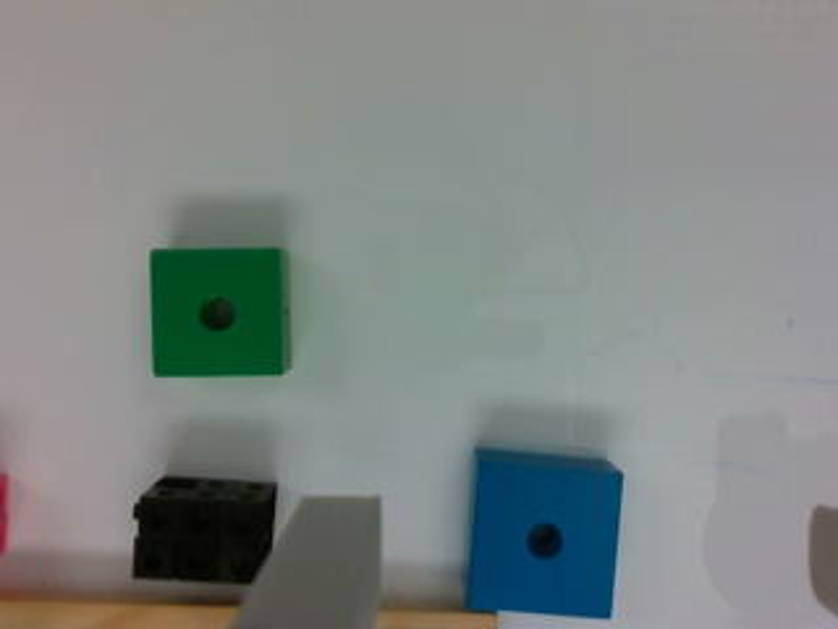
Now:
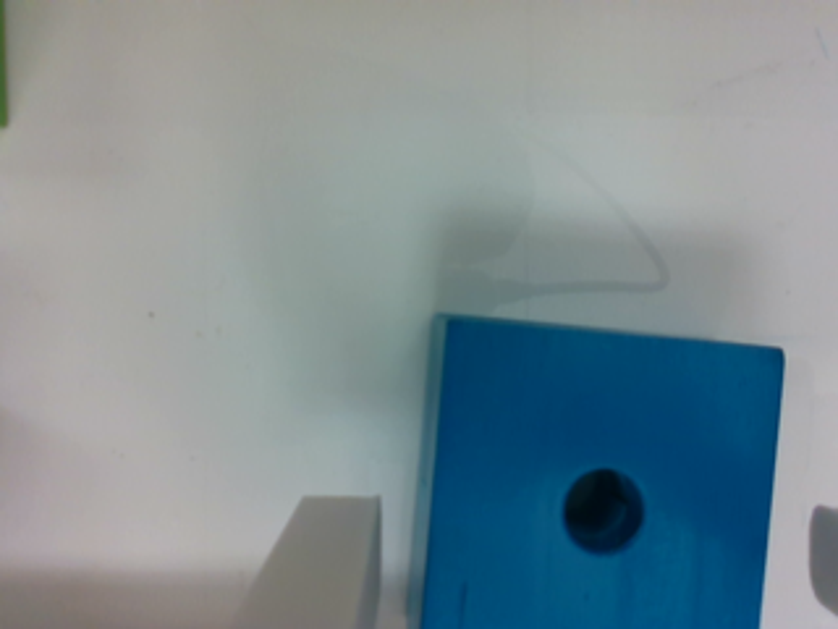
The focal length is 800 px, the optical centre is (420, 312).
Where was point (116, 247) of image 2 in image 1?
[335, 418]
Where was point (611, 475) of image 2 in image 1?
[549, 524]
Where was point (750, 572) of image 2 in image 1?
[609, 568]
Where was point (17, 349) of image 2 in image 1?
[293, 463]
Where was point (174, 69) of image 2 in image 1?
[360, 341]
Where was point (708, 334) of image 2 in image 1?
[603, 456]
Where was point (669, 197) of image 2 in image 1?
[584, 393]
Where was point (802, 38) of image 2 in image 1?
[647, 318]
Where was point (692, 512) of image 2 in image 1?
[583, 541]
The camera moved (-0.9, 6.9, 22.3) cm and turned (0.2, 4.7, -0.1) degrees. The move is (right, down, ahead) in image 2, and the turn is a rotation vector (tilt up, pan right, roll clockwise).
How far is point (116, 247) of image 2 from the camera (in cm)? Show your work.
Same point in image 1: (335, 418)
Lens distortion: small
Corrected for the turn = (335, 418) rotated by (-0.2, -4.7, 0.1) degrees = (268, 422)
Shift in y = 422 - 247 = 175 px
Pixels from centre = 422 - 312 = 110 px
Depth = (focal length × move down - pixels from centre × move ahead) / shift = (800 × 6.9 - 110 × 22.3) / 175 = (5520 - 2453) / 175 = 3067 / 175 = 17.5 cm
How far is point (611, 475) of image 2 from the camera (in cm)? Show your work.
Same point in image 1: (549, 524)
Lens distortion: small
Corrected for the turn = (549, 524) rotated by (-0.2, -4.7, 0.1) degrees = (482, 525)
Shift in x = 482 - 611 = -129 px
Pixels from centre = 482 - 420 = 62 px
Depth = (focal length × move right - pixels from centre × move ahead) / shift = (800 × (-0.9) - 62 × 22.3) / (-129) = (-720 - 1382.6) / (-129) = -2102.6 / (-129) = 16.3 cm
